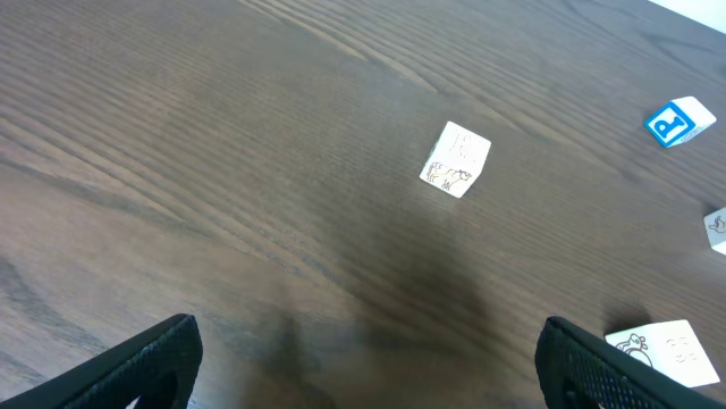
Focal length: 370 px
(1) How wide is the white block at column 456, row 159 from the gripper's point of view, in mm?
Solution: About 31 mm across.
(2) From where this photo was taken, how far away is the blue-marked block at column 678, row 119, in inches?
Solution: Looks like 11.9 in.
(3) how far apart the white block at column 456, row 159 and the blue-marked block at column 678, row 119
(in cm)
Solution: My estimate is 22.8 cm.
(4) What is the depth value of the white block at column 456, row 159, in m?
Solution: 0.217 m.
